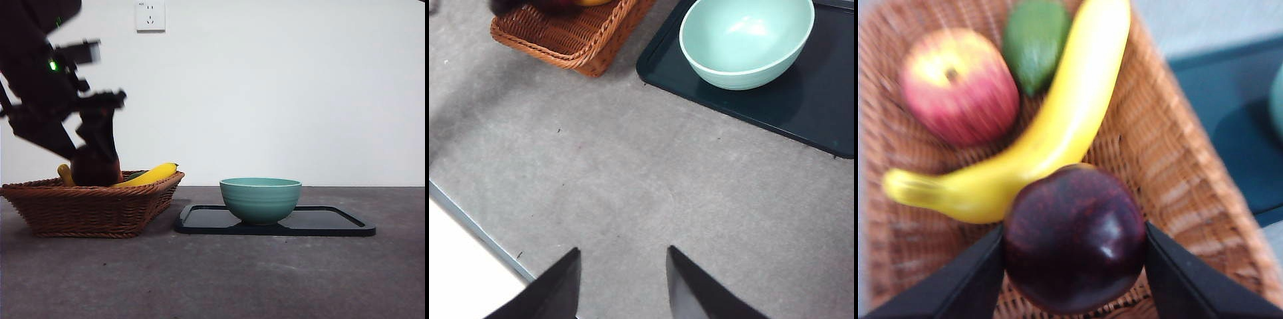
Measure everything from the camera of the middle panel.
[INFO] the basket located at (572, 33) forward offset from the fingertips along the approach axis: 41cm
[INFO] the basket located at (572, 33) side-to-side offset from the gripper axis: left 7cm
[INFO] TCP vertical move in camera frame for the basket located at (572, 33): up
